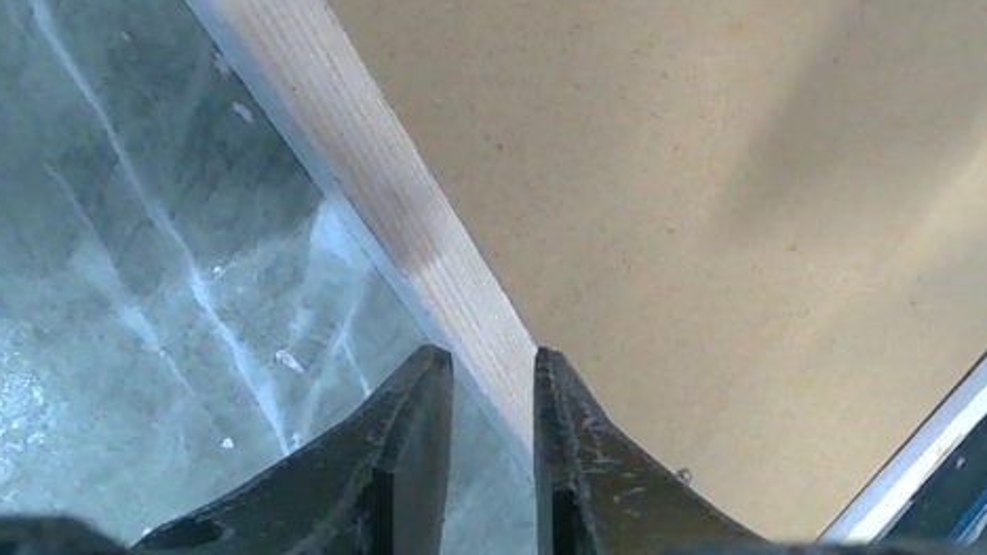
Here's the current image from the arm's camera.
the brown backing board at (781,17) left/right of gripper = right
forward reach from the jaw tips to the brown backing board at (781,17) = 9.6 centimeters
